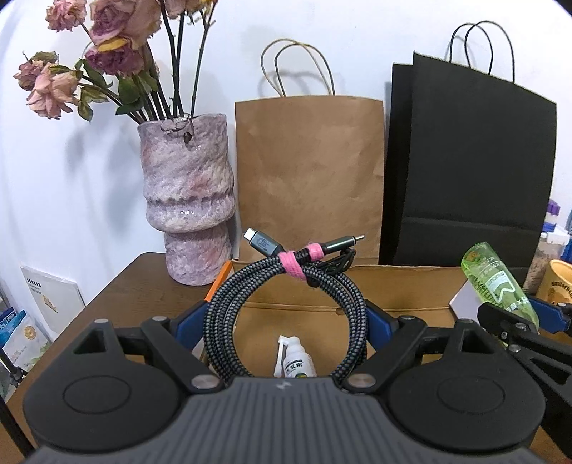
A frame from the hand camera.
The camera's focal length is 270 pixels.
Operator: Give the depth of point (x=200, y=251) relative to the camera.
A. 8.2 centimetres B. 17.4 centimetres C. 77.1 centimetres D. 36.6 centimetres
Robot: D
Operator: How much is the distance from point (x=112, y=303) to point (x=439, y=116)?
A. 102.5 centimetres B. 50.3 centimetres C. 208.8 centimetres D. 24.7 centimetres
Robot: B
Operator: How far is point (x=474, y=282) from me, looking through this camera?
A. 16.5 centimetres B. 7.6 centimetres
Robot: A
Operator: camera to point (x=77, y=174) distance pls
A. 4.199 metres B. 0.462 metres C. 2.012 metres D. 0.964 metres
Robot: B
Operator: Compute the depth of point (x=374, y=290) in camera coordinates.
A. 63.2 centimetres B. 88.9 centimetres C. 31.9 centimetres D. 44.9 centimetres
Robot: C
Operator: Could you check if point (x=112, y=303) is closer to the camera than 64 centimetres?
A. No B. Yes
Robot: B
